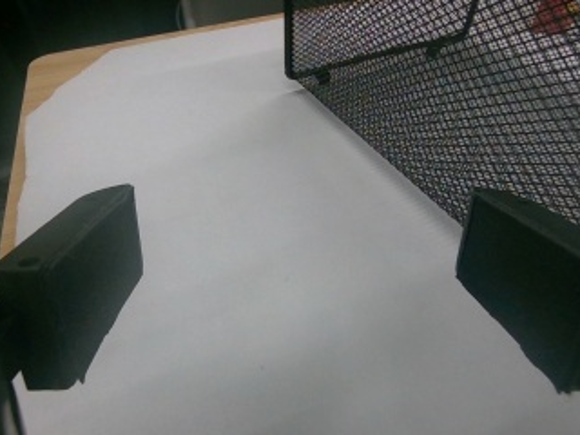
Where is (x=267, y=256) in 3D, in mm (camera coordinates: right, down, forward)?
(-10, 18, 178)

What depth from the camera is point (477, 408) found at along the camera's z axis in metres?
0.129

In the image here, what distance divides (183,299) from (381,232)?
0.312ft

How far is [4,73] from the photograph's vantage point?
1.143 metres

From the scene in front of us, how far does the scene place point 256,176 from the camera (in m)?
0.220

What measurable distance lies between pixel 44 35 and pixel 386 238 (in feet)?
4.419

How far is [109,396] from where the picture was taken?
0.430ft

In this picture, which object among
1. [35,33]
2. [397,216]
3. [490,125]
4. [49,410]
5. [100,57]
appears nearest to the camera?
[49,410]

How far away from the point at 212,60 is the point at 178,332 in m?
0.271

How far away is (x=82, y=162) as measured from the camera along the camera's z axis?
0.232m

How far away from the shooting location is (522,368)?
0.457 ft

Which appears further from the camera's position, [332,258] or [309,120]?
[309,120]

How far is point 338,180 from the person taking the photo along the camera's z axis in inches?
8.58

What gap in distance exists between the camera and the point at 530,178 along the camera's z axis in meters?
0.214

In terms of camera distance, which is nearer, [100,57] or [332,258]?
[332,258]

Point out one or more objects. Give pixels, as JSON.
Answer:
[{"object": "basket", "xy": [526, 118]}]

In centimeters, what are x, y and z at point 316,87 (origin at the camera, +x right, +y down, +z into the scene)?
(1.9, -9.6, 29.1)

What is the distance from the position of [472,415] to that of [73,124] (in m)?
0.283
